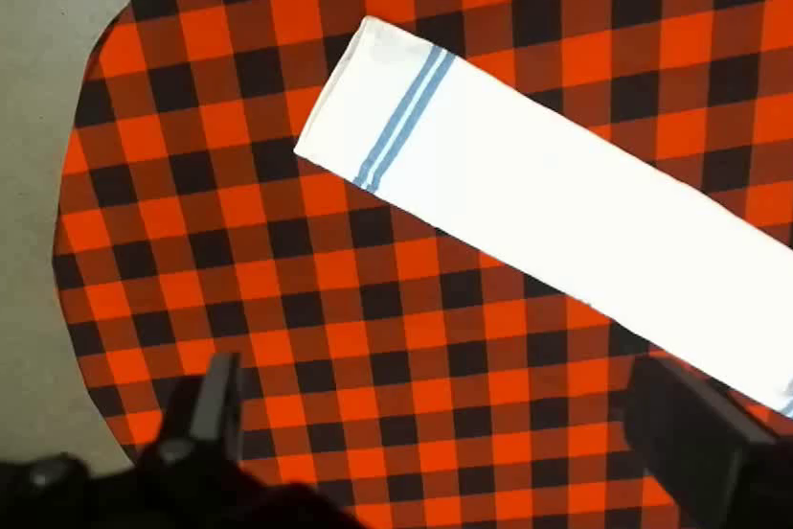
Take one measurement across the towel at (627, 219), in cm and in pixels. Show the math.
Physical size ≈ 13.8 cm
Edge pixels: (584, 301), (655, 169)
Size in the image = √((655 - 584)² + (301 - 169)²) = 150 px
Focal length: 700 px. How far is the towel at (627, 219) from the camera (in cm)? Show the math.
Distance = focal length × physical size / size in the image = 700 × 13.8 / 150 = 64.4 cm
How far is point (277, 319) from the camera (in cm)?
73.1
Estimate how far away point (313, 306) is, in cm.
72.2
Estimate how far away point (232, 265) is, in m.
0.71
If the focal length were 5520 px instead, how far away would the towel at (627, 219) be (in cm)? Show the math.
Distance = focal length × physical size / size in the image = 5520 × 13.8 / 150 = 507.8 cm
